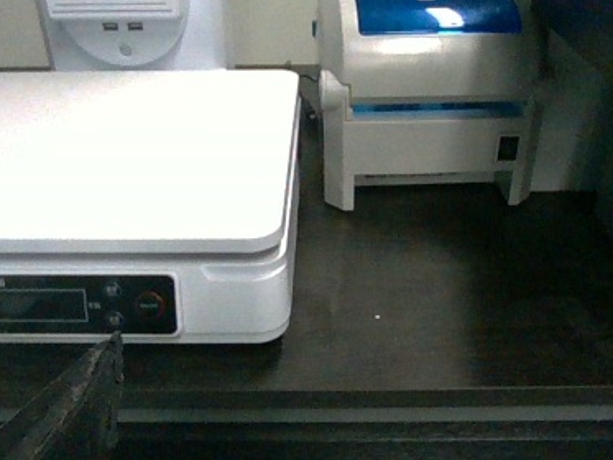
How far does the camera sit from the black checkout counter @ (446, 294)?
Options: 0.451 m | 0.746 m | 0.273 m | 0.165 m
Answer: 0.451 m
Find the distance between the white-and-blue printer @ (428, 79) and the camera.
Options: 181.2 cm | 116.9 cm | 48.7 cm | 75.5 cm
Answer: 48.7 cm
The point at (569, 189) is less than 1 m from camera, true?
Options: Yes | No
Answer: Yes
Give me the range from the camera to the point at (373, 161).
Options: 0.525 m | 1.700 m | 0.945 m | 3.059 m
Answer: 0.525 m
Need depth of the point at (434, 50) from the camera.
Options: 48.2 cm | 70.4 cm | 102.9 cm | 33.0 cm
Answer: 48.2 cm
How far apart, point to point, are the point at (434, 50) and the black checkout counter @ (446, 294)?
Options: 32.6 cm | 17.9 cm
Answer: 17.9 cm
